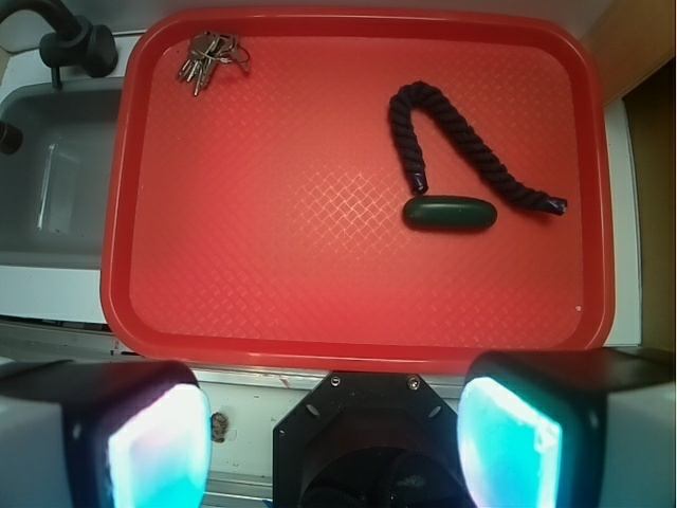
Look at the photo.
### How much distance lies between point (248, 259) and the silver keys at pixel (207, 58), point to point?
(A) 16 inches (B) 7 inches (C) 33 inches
(B)

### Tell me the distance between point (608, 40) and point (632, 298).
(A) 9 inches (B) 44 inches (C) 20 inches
(A)

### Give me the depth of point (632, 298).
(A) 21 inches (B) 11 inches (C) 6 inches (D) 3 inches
(B)

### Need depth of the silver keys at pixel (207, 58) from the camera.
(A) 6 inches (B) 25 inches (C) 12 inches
(C)

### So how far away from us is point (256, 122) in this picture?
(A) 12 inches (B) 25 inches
(A)

